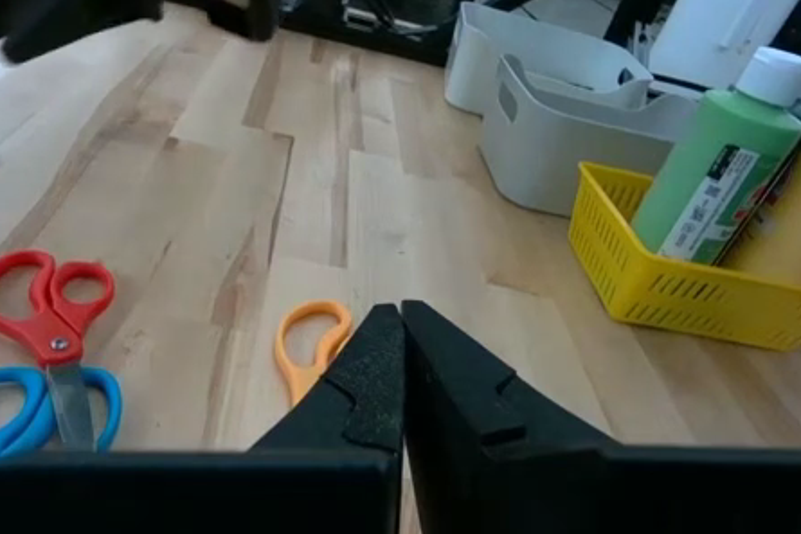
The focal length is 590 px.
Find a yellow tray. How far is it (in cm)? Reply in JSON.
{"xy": [657, 292], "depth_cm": 33.0}
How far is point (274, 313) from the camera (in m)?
0.289
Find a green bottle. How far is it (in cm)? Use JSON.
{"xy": [729, 153], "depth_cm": 29.3}
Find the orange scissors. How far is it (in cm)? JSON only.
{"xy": [297, 374], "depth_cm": 25.2}
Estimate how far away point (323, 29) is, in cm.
70.1
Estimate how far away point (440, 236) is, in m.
0.384
